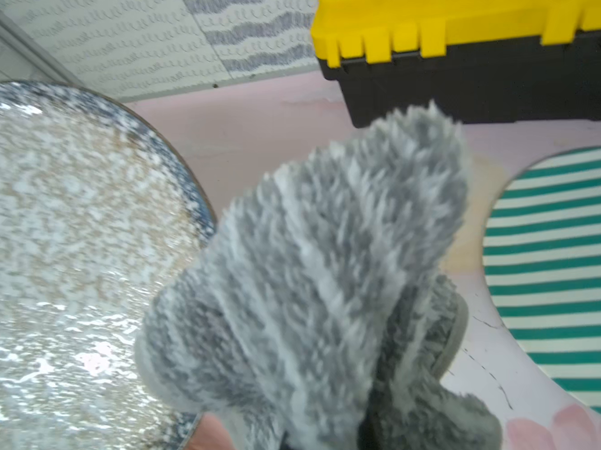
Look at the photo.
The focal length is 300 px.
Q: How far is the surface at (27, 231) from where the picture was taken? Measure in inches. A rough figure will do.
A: Around 8 inches
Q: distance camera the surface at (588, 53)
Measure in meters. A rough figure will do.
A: Around 0.24 meters
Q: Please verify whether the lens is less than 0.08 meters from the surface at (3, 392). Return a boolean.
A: False
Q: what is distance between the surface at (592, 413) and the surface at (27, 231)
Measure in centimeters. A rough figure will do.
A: Around 43 centimeters
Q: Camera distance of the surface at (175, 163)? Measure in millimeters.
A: Around 196 millimeters
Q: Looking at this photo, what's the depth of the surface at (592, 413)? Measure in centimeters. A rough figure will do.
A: Around 23 centimeters
